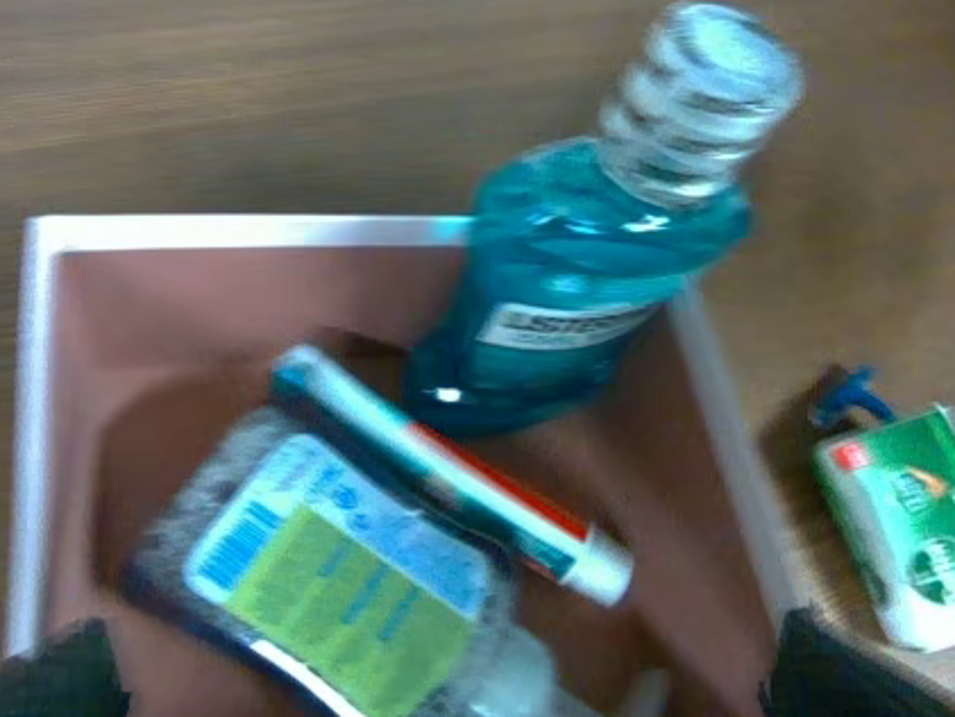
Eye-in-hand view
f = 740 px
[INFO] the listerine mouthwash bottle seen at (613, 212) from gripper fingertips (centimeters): 12.5
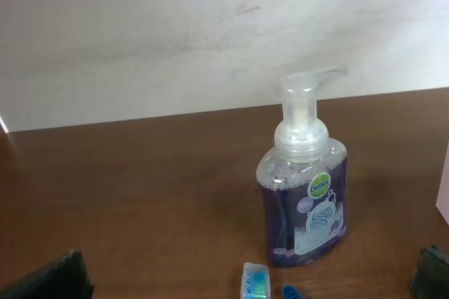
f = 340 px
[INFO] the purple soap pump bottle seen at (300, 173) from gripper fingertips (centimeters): 16.3
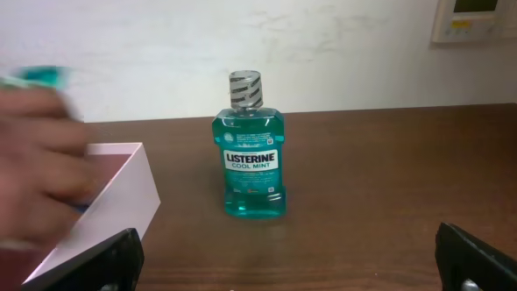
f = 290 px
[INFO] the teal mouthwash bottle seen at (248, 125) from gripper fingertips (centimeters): 21.1
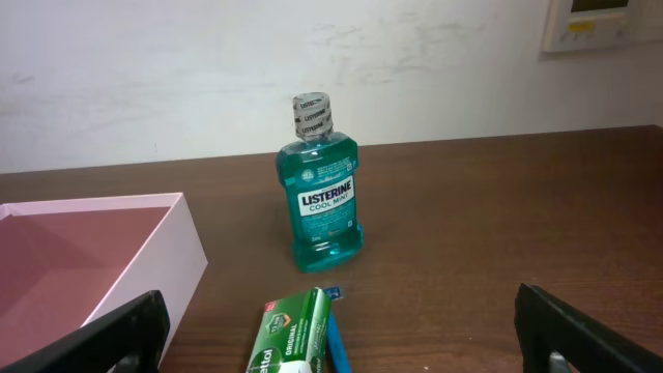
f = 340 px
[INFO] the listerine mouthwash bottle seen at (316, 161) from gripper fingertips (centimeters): 20.3
